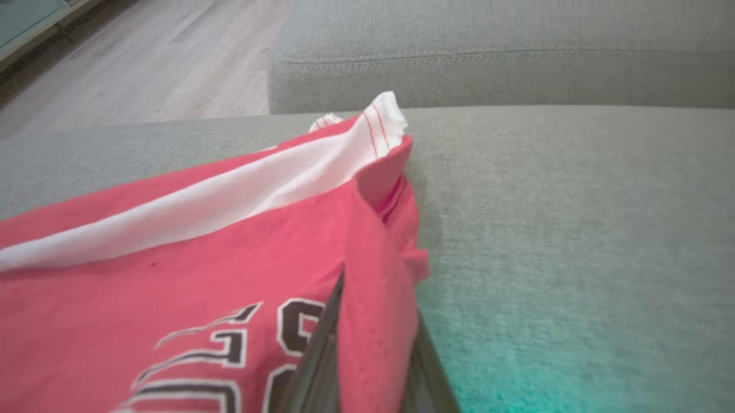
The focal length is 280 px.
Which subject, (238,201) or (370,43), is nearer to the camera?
(238,201)

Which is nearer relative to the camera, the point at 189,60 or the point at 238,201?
the point at 238,201

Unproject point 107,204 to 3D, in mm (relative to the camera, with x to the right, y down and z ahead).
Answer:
(-145, -14, 153)

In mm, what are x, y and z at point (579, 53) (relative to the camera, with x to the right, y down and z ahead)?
(197, -165, 255)

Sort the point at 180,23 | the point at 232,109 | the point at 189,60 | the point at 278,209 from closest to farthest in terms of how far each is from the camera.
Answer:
1. the point at 278,209
2. the point at 232,109
3. the point at 189,60
4. the point at 180,23

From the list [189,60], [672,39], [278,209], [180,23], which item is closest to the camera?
[278,209]

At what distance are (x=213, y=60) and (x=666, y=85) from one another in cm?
132.8

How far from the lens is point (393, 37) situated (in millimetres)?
288

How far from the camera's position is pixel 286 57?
32.3cm

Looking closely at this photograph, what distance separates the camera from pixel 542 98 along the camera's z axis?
0.276 metres

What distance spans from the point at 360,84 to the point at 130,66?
149.2cm

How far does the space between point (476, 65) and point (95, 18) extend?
273.0 centimetres

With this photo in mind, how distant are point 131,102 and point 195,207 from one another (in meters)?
1.265

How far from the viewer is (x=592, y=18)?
0.251m

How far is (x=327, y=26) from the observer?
0.311 meters

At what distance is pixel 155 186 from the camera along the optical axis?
0.515ft

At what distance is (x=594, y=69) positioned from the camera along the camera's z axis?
0.257m

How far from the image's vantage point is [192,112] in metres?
0.907

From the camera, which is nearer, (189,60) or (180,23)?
(189,60)

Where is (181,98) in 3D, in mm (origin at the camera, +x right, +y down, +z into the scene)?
(-652, -455, 969)

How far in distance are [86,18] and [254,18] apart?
156.1 centimetres

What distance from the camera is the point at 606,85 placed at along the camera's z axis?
10.22 inches

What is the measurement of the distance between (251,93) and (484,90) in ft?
2.816
